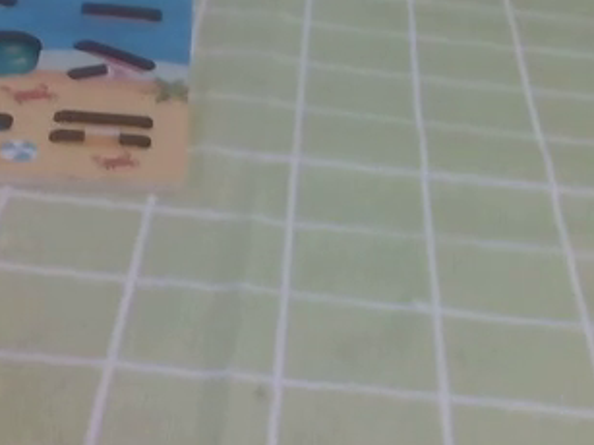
The point at [200, 169] lies at roughly 0.38 meters from the camera.
The point at [35, 190] appears at a camera distance of 0.37 meters.
The straight-line distance between the point at [293, 16] and the point at [66, 370] is 0.22 meters.
Seen from the camera, the point at [66, 370] lies at a depth of 0.30 meters.
